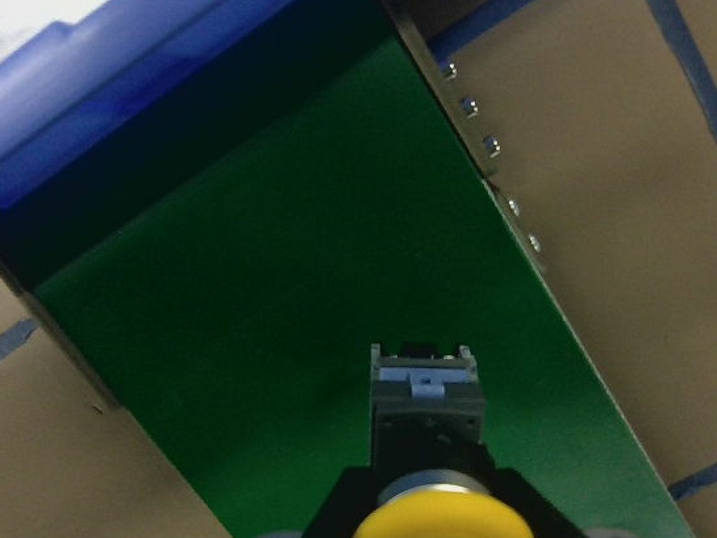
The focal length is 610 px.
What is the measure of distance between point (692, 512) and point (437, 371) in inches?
8.75

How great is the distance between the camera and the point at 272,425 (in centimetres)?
22.1

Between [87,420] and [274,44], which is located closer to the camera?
[274,44]

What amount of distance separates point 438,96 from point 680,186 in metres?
0.136

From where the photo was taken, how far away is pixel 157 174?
0.200m

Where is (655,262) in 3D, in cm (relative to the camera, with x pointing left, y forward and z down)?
(-13.4, 27.0, -0.3)

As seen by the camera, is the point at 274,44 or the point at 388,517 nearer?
the point at 388,517

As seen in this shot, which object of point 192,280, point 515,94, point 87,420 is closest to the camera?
point 192,280

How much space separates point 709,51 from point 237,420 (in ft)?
0.780

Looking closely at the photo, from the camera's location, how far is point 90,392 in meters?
0.303

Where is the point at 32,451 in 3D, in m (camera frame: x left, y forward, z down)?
(0.165, 0.313, 0.093)

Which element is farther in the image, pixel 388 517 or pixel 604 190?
pixel 604 190

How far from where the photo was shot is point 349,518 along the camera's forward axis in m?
0.124

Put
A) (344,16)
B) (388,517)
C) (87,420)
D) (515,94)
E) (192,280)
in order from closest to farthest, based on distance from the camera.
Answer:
(388,517)
(344,16)
(192,280)
(515,94)
(87,420)

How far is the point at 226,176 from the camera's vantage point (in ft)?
0.655

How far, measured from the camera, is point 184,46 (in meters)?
0.152

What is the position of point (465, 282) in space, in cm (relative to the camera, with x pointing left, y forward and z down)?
(-3.6, 20.5, 0.4)

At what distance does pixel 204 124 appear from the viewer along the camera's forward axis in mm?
196

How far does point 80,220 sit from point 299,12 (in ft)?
0.320

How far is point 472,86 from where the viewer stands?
10.07 inches

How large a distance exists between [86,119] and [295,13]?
68 millimetres

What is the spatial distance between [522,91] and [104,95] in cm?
17.2

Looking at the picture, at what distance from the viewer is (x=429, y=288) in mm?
206
